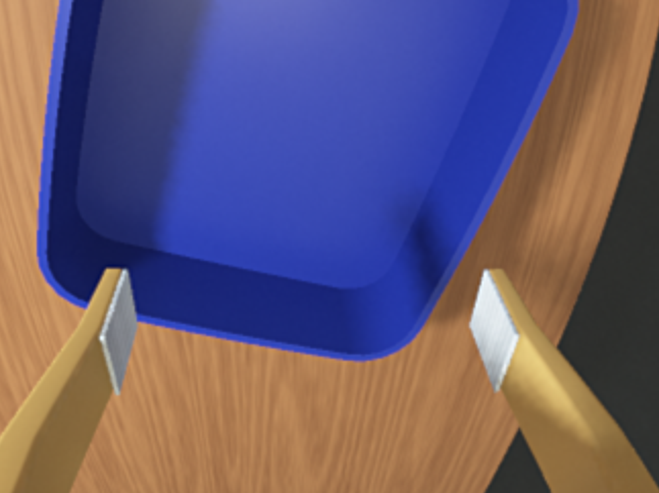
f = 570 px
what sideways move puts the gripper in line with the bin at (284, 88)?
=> Left by 0.5 cm
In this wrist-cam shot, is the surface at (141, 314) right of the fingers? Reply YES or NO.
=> NO
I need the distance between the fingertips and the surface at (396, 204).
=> Roughly 14.2 cm
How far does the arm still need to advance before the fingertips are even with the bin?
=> Roughly 12.2 cm
